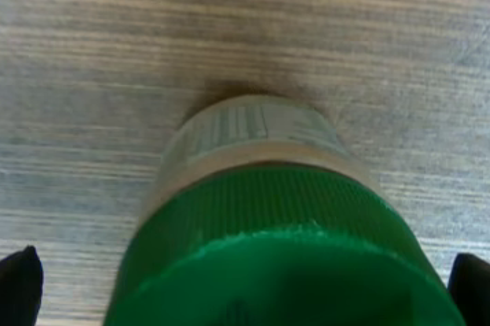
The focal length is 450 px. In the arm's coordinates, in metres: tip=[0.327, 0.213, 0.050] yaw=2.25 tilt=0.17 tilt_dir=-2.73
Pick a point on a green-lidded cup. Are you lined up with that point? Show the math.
Green-lidded cup: at (277, 269)
Where the gripper would land: (236, 166)
Gap right in the picture ≈ 0.004 m
Gap up in the picture ≈ 0.018 m, after correcting for the viewing angle (in raw pixels, the point is below the landing spot)
Picture right, in the arm's axes = (cos(yaw), sin(yaw)) = (cos(2.25), sin(2.25)) = (-0.628, 0.778)
Picture up, in the arm's axes = (-sin(yaw), cos(yaw)) = (-0.778, -0.628)
Move = gap right * picture right + gap up * picture up = 0.004 * (-0.628, 0.778) + 0.018 * (-0.778, -0.628) = (-0.017, -0.008) m
Target = tip + move = (0.327, 0.213) + (-0.017, -0.008) = (0.310, 0.205) m
Length of the move = sqrt((-0.017)^2 + (-0.008)^2) = 0.019 m
Lined up (within 0.02 m)? 0.019 < 0.02, so yes
